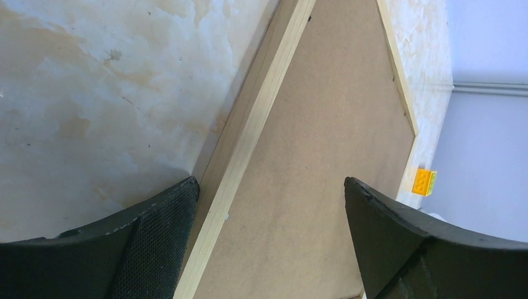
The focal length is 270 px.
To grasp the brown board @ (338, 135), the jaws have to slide right.
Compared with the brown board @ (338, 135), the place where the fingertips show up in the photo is lower.
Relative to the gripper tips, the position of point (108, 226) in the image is lower.
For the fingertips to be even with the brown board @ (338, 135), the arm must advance 0.104 m.
